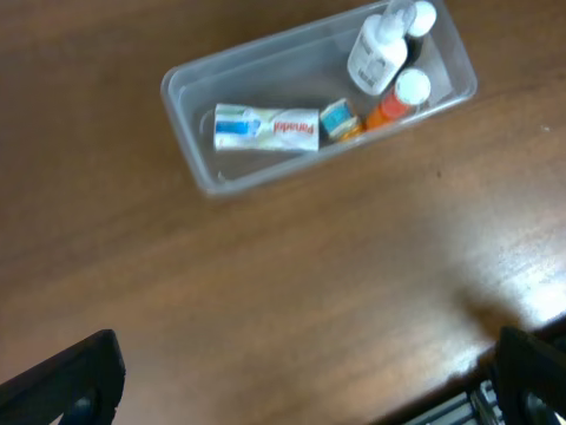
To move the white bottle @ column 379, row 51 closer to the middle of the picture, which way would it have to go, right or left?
left
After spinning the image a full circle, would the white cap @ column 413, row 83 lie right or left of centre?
right
